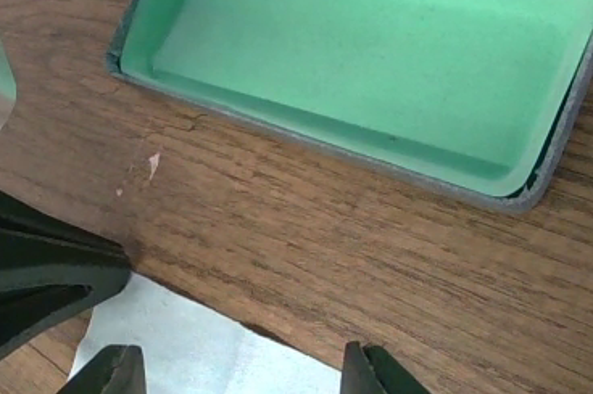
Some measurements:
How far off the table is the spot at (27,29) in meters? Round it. 0.00 m.
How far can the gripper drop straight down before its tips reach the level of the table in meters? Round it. 0.09 m.
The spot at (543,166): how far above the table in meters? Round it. 0.02 m.
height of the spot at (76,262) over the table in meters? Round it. 0.03 m.
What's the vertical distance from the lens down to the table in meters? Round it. 0.18 m.
